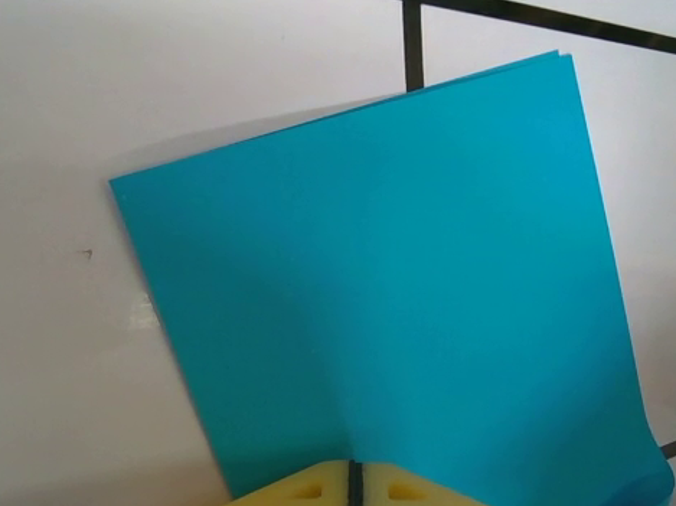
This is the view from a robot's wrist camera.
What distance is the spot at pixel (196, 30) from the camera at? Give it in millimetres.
About 83 millimetres from the camera.

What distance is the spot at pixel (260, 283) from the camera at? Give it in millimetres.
About 87 millimetres from the camera.

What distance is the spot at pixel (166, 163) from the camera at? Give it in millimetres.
About 81 millimetres from the camera.

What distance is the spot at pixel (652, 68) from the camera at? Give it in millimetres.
About 135 millimetres from the camera.

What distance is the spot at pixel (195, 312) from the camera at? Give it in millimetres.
About 82 millimetres from the camera.

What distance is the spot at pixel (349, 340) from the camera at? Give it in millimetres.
About 94 millimetres from the camera.

